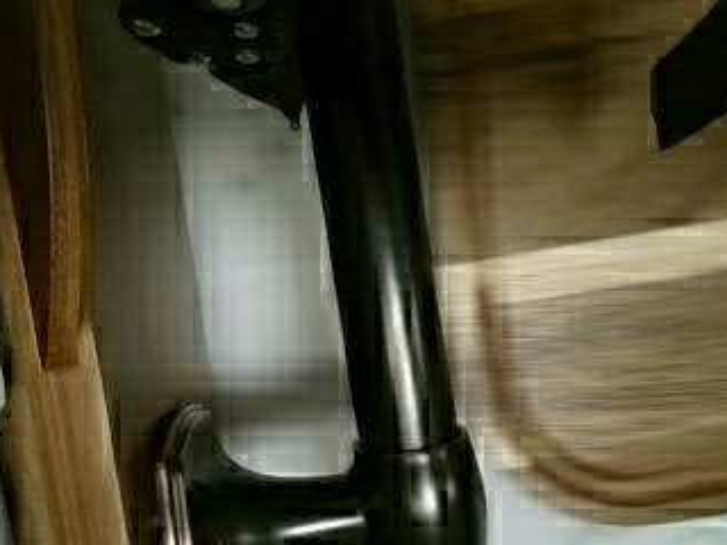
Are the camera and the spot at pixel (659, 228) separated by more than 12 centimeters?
yes
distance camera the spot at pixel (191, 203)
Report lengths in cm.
The depth is 22.0 centimeters.
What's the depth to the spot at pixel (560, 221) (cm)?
Depth: 21.2 centimeters.
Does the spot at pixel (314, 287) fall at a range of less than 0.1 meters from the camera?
no
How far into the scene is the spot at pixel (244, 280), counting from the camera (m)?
About 0.222 meters.
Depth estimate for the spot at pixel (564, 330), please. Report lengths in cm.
Maybe 21.4 centimeters.
